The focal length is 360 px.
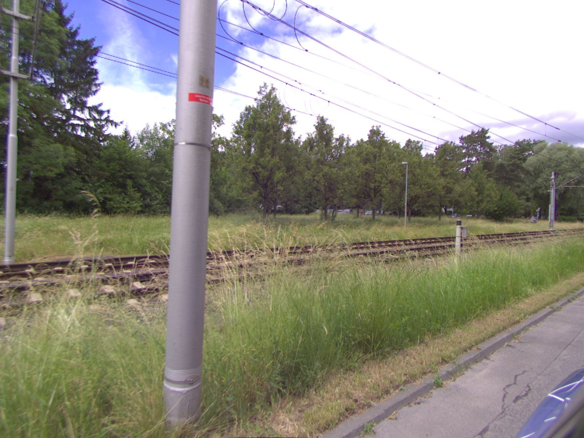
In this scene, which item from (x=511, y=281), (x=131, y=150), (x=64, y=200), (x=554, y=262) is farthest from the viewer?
(x=131, y=150)

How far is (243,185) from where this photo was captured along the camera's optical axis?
25.0m

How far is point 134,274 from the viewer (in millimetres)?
7776

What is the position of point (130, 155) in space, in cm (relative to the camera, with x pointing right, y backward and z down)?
(-1307, -2834, -492)

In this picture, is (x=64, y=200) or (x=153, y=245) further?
(x=64, y=200)

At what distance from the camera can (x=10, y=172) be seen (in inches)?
1044

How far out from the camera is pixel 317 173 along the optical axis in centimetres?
3057

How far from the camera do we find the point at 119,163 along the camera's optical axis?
93.5 feet

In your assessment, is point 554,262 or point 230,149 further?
point 230,149

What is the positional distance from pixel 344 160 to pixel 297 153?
6069 millimetres

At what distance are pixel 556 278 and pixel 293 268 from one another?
6.28 m

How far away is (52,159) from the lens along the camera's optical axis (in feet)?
76.0

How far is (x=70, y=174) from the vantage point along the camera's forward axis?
2649cm

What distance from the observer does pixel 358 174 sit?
3768 centimetres

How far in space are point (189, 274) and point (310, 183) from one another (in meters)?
26.0

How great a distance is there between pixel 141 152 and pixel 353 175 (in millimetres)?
18407

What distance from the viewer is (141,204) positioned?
30.1 m

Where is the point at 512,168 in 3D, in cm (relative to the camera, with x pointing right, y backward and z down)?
(3997, -6879, -885)

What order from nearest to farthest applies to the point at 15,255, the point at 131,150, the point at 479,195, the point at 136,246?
the point at 15,255 → the point at 136,246 → the point at 131,150 → the point at 479,195

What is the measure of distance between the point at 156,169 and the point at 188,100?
1230 inches

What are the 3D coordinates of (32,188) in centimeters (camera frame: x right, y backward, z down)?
(-2123, -2825, -237)

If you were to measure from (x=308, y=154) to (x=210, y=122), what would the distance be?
30.5m

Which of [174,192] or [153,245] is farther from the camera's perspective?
[174,192]
